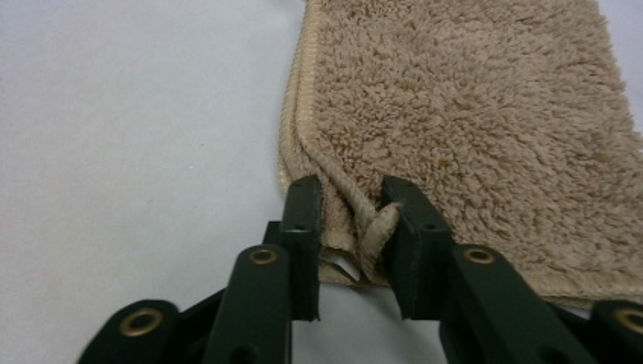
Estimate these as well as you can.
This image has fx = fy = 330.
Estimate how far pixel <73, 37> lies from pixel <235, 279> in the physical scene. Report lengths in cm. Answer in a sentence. Pixel <235, 279> and pixel <73, 37> are 15.9 centimetres apart.
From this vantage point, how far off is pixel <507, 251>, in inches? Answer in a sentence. Pixel <507, 251> appears at a camera distance of 3.4 inches.
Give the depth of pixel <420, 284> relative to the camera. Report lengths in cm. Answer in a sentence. The camera sees pixel <420, 284> at a depth of 7.2 centimetres.
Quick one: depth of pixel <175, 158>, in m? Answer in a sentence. Measured from the camera, pixel <175, 158> is 0.126 metres away.
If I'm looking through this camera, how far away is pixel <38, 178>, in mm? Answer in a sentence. The camera is separated from pixel <38, 178> by 121 millimetres.
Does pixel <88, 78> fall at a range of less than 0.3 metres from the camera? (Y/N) Y
